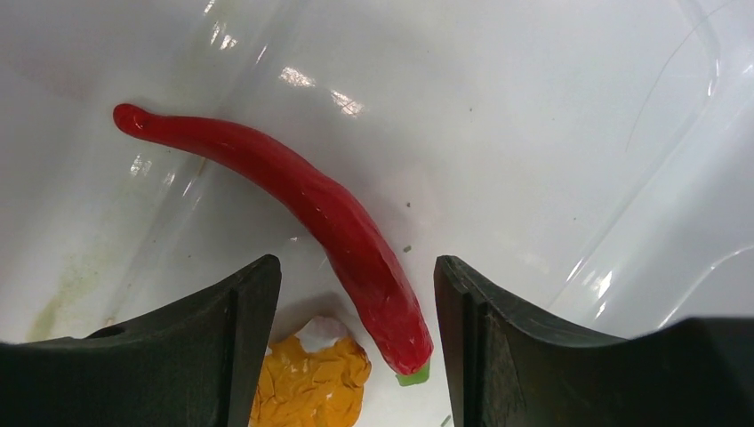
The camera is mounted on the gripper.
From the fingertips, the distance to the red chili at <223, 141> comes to 0.06 meters.
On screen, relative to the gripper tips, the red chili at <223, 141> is higher.
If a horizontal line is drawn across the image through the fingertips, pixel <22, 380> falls below it.
